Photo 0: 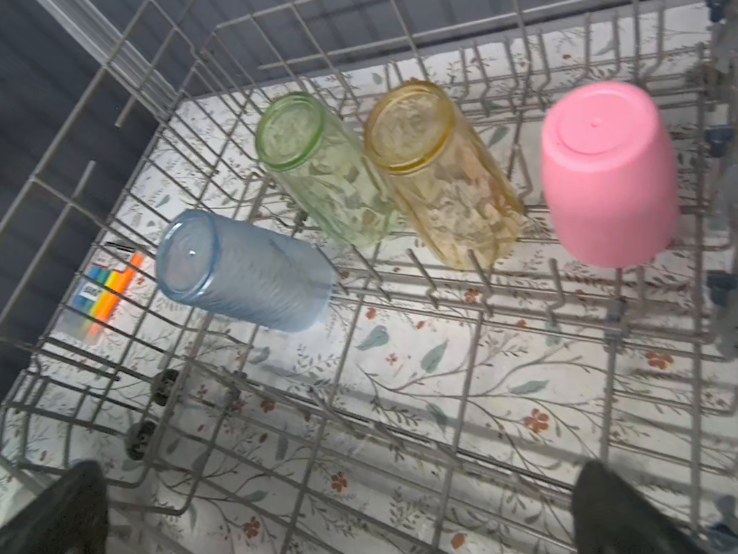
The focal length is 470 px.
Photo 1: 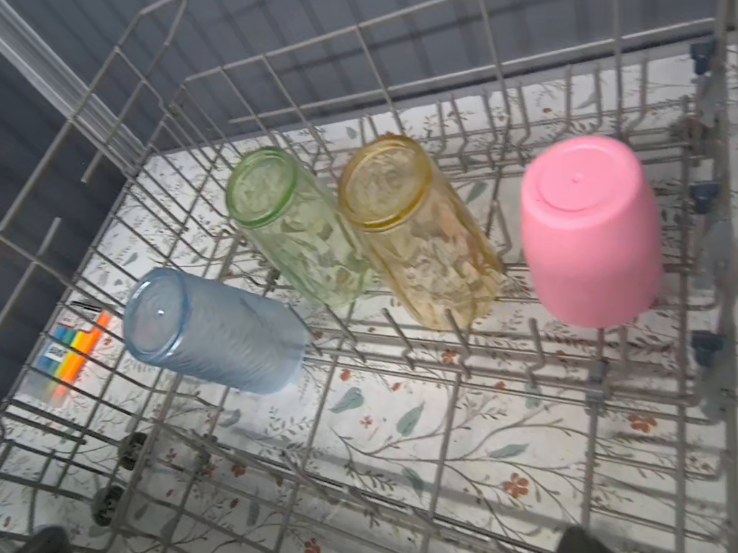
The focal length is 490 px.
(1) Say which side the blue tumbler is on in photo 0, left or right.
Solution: left
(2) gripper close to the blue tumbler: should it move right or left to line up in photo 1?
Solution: left
